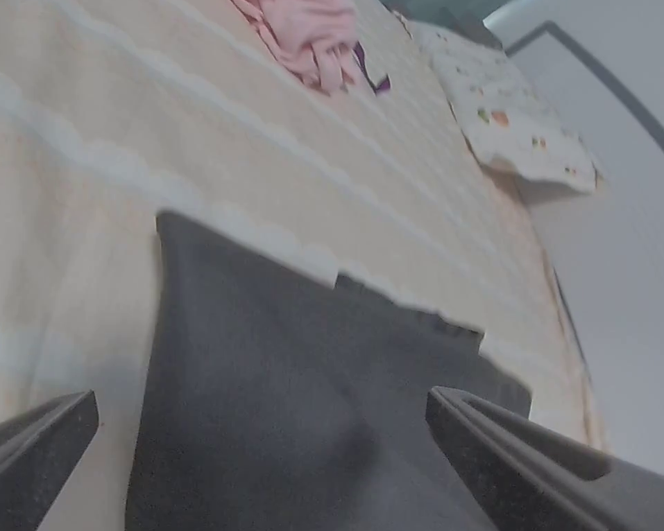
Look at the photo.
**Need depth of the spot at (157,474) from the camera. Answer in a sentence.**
From the viewpoint of this photo, the spot at (157,474) is 9.2 cm away.

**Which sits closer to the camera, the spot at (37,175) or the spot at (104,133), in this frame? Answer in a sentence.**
The spot at (37,175) and the spot at (104,133) differ in depth, and the closer of them is the spot at (37,175).

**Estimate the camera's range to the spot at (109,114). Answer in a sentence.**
Looking through the camera, the spot at (109,114) is about 12.3 cm away.

